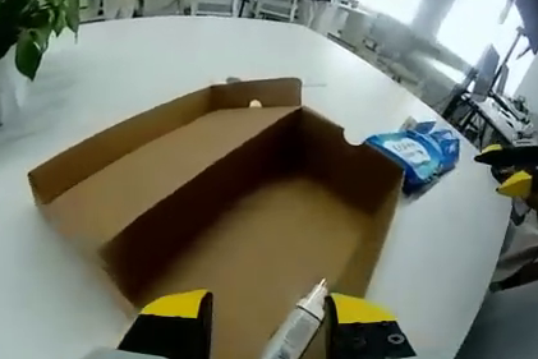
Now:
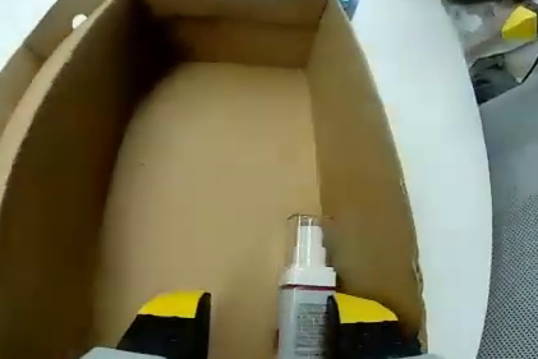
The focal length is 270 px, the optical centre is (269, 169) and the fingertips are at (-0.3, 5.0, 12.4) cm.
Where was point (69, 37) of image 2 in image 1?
[243, 112]
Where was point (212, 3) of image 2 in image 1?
[336, 146]
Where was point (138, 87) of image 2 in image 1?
[268, 171]
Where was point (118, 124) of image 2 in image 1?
[243, 186]
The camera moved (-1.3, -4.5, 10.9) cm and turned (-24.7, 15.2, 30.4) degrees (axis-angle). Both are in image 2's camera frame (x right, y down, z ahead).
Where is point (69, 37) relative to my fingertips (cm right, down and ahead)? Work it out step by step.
In image 1: (243, 112)
Lens distortion: too large to triangulate
Depth by eye ≈ 15.5 cm
Right of the camera ≈ -16.3 cm
Down from the camera ≈ -10.8 cm
Offset = (right, down, depth) - fingertips = (-16.3, -10.8, 15.5) - (-0.3, 5.0, 12.4) = (-16.0, -15.8, 3.1) cm
Between the fingers? no
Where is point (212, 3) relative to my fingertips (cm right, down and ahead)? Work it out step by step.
In image 1: (336, 146)
Lens distortion: too large to triangulate
Depth by eye ≈ 17.6 cm
Right of the camera ≈ -4.3 cm
Down from the camera ≈ -12.8 cm
Offset = (right, down, depth) - fingertips = (-4.3, -12.8, 17.6) - (-0.3, 5.0, 12.4) = (-4.0, -17.8, 5.2) cm
Between the fingers? no
